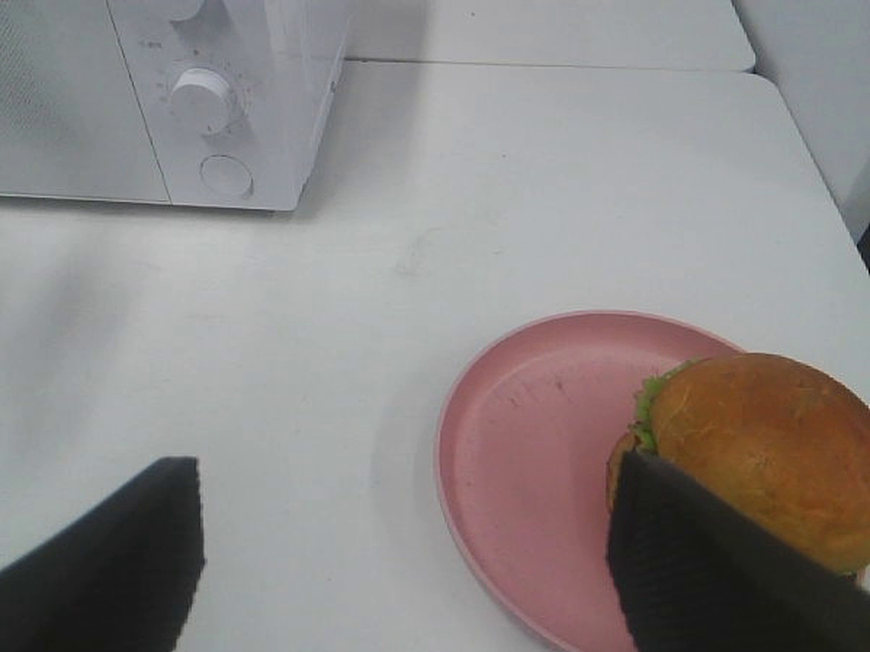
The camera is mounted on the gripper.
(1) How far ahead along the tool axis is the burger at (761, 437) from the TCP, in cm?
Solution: Still 15.6 centimetres.
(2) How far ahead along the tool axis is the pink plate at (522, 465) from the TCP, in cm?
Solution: Still 24.3 centimetres.
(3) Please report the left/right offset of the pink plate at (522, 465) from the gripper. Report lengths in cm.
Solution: It's 6.9 centimetres right.
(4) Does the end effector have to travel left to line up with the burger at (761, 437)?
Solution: no
